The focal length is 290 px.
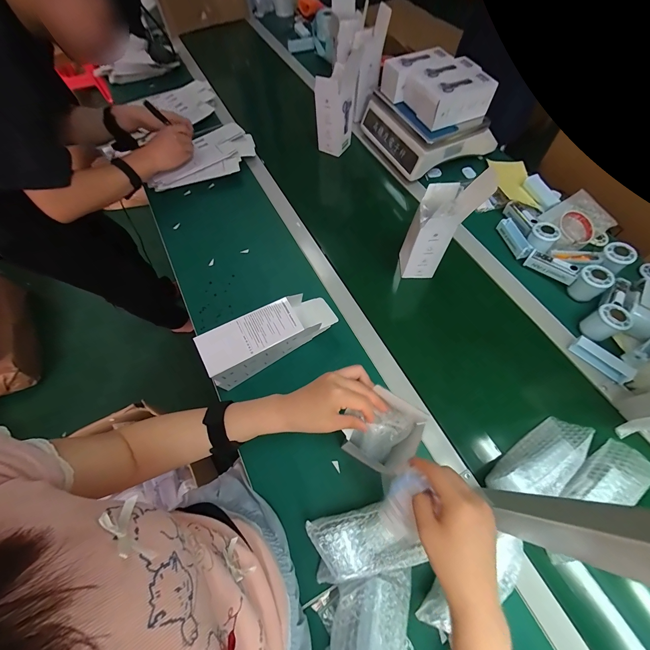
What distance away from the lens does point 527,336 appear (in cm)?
70.0

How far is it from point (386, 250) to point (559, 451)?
2.528 ft

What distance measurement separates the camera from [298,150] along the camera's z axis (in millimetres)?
1449

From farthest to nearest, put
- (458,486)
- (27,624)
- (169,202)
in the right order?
(169,202) → (458,486) → (27,624)

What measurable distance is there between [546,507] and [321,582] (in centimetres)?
33.0

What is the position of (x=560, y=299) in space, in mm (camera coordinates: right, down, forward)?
(516, -55, 640)

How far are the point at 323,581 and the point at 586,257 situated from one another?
78.4cm

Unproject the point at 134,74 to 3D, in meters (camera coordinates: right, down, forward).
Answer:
(-0.662, -0.872, 1.017)

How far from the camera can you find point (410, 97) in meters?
0.730

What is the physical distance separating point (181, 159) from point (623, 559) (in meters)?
1.026

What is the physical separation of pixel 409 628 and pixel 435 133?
945mm

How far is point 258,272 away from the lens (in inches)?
26.92

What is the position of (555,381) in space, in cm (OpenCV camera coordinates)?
(54.8, 13.5, 69.5)

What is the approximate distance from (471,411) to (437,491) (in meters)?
0.581

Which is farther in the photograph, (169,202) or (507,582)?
(169,202)

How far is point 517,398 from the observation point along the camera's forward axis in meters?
0.745

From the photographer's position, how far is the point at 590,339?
0.575 meters

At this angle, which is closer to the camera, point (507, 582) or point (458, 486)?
point (458, 486)

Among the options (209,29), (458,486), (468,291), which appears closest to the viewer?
(458,486)

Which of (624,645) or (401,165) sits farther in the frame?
(401,165)

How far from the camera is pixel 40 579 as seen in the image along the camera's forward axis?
13.6 cm

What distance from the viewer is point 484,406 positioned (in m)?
0.769

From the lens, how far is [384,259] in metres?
1.072
